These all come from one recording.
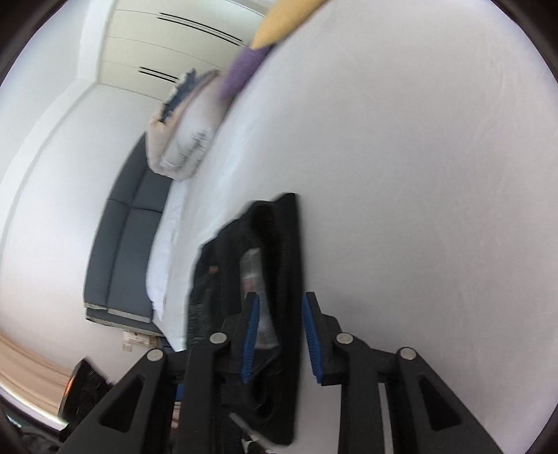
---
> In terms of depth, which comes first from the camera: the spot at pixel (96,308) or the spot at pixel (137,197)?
The spot at pixel (96,308).
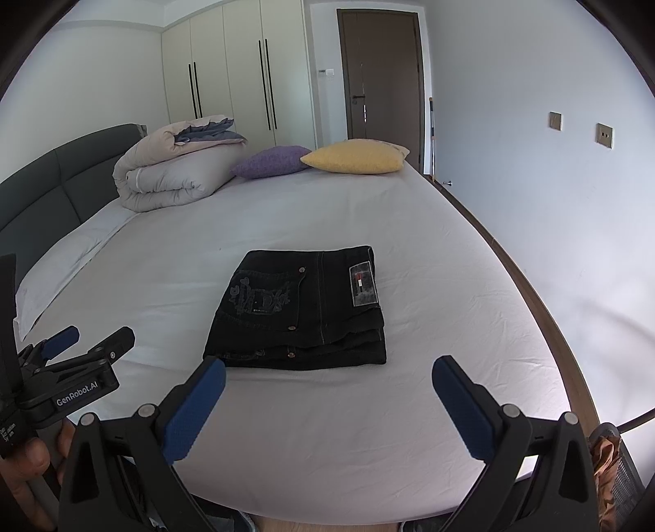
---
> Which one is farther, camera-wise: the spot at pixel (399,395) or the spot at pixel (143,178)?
The spot at pixel (143,178).
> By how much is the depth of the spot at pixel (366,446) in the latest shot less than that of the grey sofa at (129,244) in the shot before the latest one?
1.23 m.
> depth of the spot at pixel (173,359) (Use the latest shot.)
0.36 m.
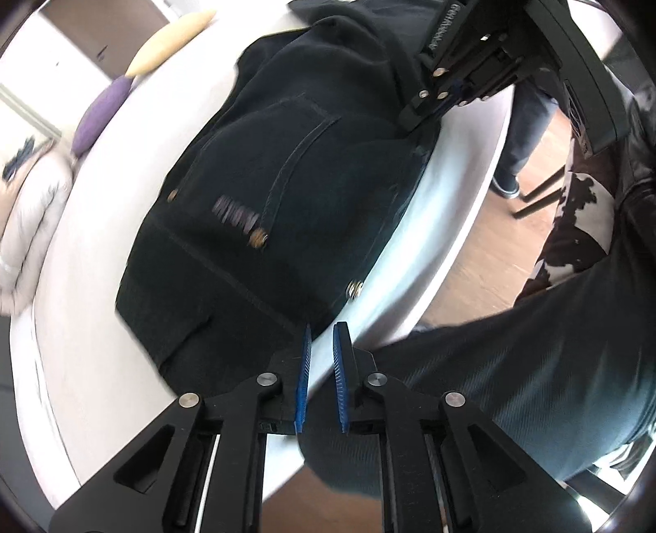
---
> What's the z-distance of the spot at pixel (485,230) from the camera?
0.79 m.
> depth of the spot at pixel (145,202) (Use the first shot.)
1.64 m.
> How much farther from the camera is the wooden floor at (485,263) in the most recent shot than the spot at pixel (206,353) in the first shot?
0.70 m.
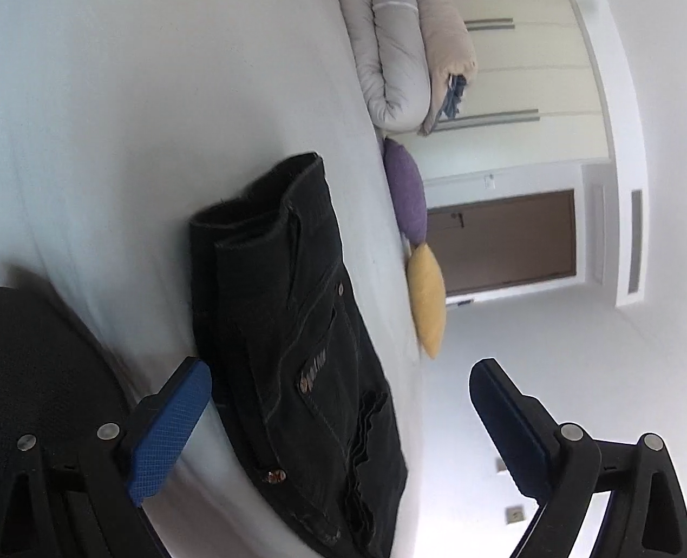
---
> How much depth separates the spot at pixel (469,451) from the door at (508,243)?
1.49 m.
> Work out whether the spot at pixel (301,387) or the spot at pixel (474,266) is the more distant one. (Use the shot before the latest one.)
The spot at pixel (474,266).
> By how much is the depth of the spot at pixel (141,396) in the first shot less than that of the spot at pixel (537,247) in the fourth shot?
3.37 m.
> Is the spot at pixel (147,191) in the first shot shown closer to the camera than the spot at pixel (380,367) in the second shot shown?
No.
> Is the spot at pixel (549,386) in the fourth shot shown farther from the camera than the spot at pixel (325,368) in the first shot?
Yes.
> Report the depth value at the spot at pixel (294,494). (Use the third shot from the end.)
0.20 m.
